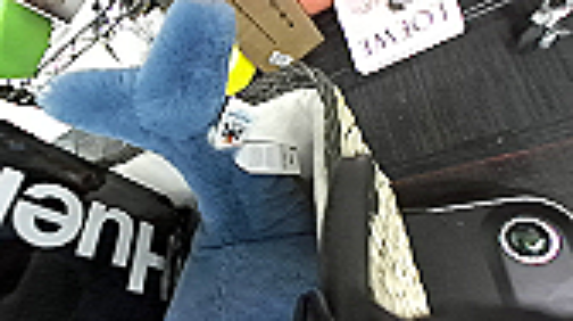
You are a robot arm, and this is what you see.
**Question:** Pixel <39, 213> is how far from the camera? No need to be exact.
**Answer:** 23 cm

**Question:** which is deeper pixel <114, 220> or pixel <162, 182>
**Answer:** Pixel <162, 182>

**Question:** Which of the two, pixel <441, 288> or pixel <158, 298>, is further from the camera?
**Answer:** Pixel <441, 288>

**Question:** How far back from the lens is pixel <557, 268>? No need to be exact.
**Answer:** 34 cm

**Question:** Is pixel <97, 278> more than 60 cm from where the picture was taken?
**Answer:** Nope

